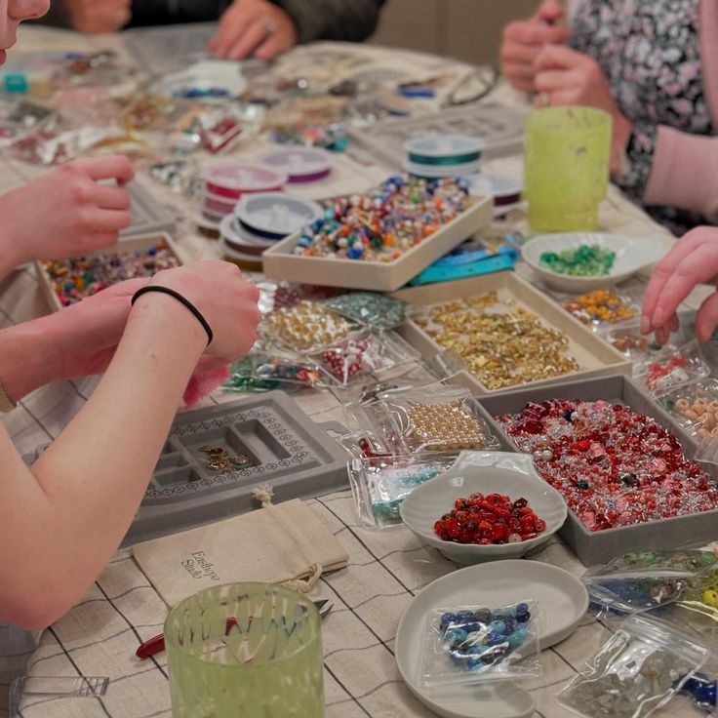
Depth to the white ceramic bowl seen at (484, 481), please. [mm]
About 1246 mm
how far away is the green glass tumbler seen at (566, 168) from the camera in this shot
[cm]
About 167.1 cm
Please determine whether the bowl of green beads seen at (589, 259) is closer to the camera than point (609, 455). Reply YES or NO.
NO
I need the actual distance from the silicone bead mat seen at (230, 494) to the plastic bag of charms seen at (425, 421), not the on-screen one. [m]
About 0.164 m
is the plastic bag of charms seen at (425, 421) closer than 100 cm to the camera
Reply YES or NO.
NO
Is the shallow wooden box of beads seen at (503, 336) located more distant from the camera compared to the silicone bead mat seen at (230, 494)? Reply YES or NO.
YES
